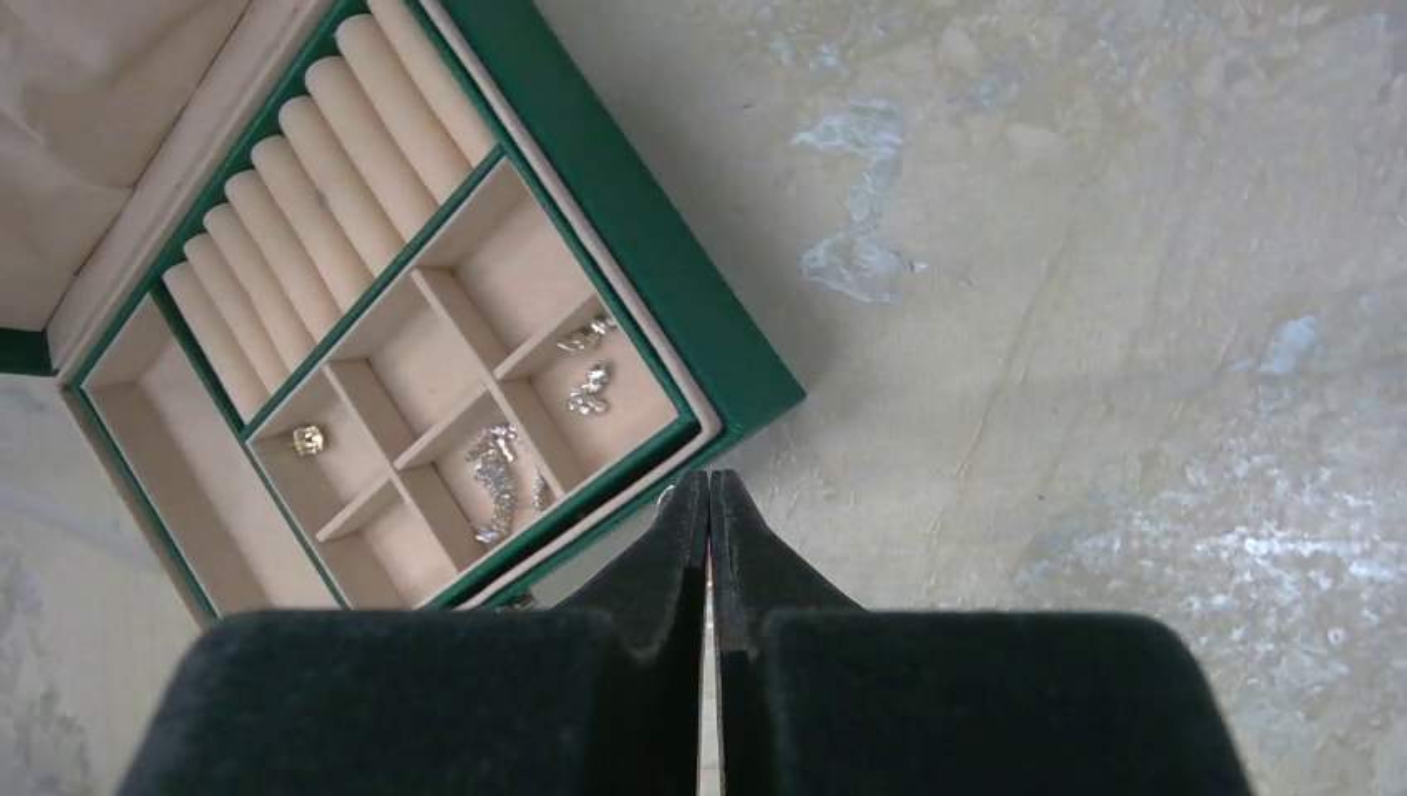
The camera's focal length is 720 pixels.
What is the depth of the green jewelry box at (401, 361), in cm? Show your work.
Physical span ≈ 16.6 cm
Endpoints: (240, 126), (546, 571)
Span in the image = √((546 - 240)² + (571 - 126)²) = 540 px
Depth = focal length · physical span / span in the image = 720 · 16.6 / 540 = 22.1 cm
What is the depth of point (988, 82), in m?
0.194
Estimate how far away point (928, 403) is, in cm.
21.4
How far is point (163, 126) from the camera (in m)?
0.226
